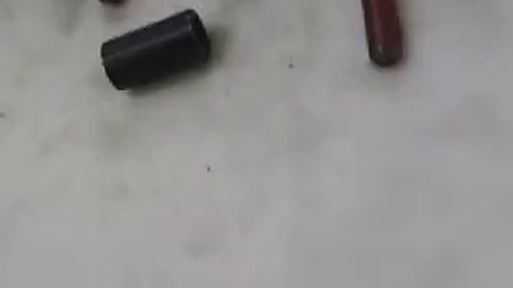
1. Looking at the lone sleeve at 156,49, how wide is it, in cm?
2 cm
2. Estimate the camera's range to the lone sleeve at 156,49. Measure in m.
0.25 m
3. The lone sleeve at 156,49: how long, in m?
0.04 m
